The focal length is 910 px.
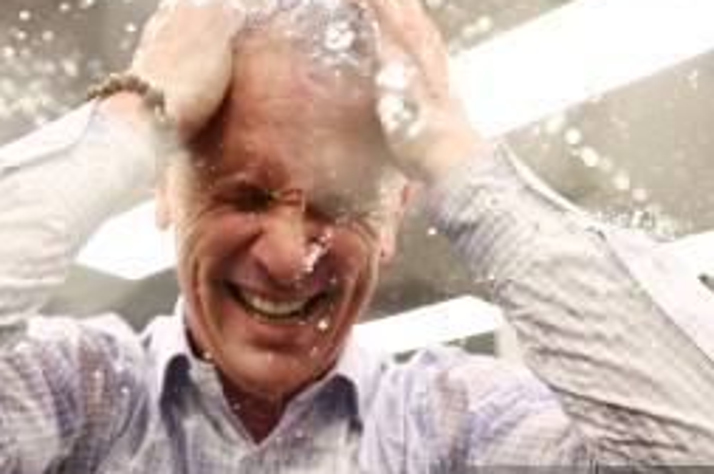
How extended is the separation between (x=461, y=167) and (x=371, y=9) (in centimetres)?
11

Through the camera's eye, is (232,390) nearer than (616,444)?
No

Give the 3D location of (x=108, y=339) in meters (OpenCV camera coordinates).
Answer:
(-0.14, 0.06, 0.51)

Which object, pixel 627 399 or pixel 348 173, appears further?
pixel 348 173

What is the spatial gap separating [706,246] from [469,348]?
0.27 m

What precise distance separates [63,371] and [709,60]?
1.09m

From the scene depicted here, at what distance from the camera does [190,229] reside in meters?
0.55

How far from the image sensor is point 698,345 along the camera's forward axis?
0.43 metres

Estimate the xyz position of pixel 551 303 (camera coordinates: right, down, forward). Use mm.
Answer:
(90, 32, 433)

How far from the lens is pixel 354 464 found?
53 cm

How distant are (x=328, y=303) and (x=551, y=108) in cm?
80

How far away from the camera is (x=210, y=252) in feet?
1.77

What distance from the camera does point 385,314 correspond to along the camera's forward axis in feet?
2.22

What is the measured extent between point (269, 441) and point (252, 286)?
0.30 feet

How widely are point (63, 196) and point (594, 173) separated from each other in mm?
808

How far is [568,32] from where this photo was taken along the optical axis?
1.27 meters

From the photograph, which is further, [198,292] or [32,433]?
[198,292]

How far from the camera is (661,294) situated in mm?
436

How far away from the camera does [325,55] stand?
535 millimetres

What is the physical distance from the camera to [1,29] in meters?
1.20

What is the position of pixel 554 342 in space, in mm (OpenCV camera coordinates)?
(91, 51, 432)
